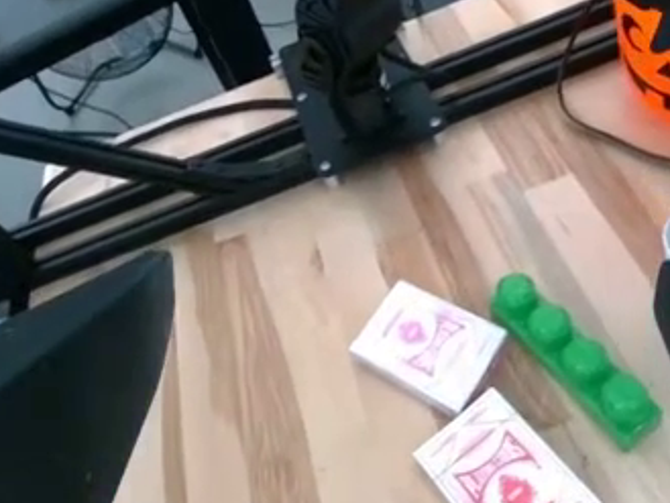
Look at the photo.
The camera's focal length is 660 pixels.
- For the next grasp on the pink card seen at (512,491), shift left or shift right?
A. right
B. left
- A
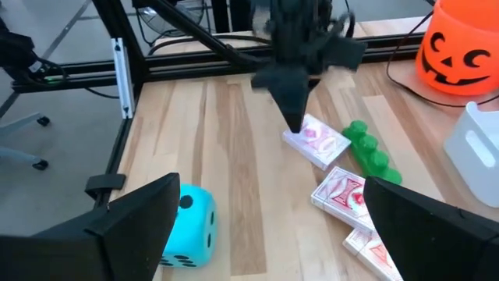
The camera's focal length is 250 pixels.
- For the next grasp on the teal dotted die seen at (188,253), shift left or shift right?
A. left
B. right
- A
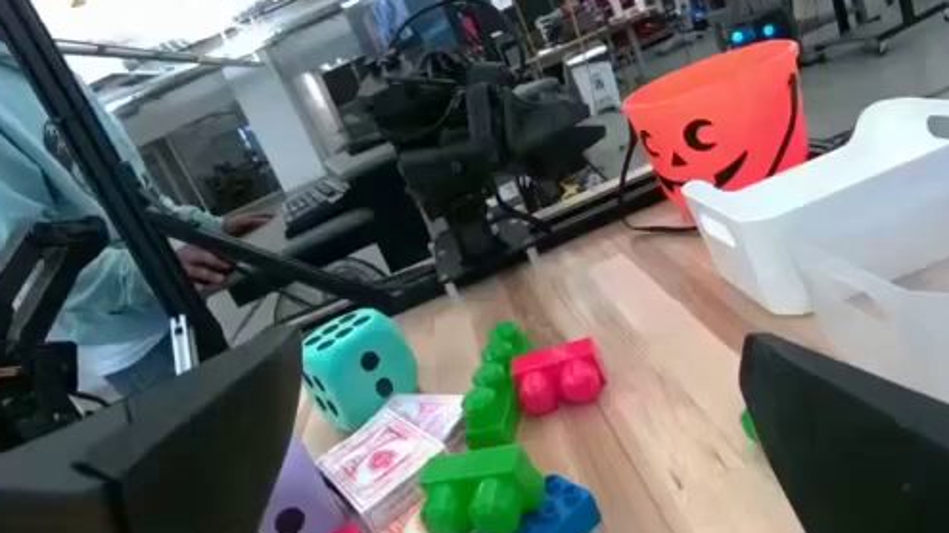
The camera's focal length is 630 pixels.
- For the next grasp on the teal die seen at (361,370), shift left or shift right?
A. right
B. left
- B
